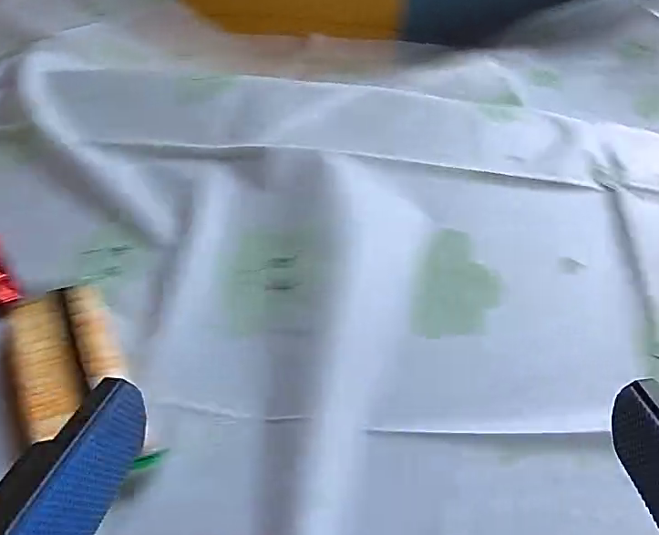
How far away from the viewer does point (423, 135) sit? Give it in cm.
Roughly 35.5 centimeters.
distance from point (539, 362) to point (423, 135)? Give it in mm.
roughly 172 millimeters
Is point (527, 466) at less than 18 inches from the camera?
yes
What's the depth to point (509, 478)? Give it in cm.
Approximately 21.7 centimeters.
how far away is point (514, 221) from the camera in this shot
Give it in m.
Point (514, 221) sits about 0.310 meters away.
